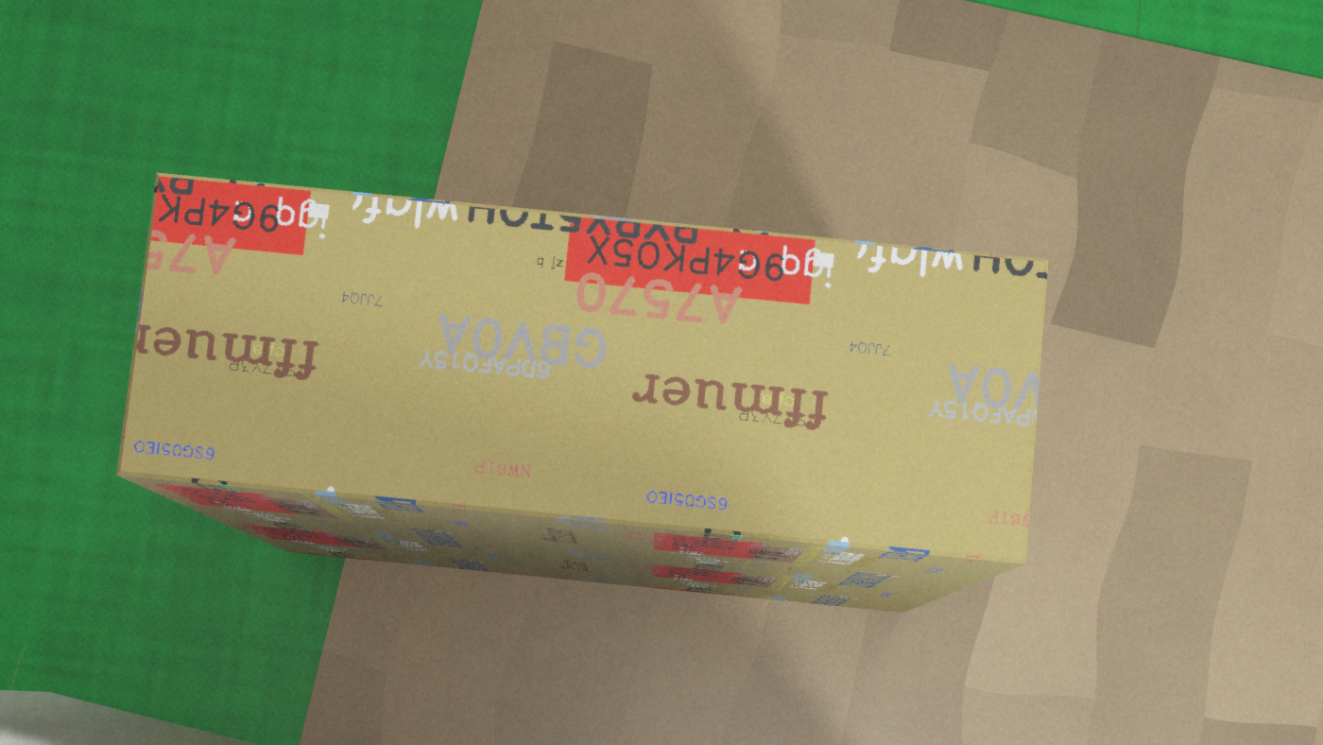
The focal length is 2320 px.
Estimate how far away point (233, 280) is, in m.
0.44
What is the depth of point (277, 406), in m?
0.44
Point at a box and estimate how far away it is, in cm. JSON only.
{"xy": [586, 393], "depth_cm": 43.9}
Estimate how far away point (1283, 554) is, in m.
0.65
